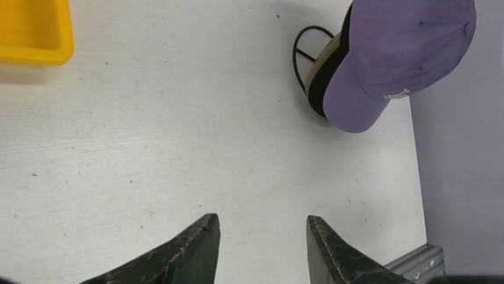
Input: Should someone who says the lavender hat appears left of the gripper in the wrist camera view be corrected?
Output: Yes.
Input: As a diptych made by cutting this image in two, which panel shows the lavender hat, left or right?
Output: Right.
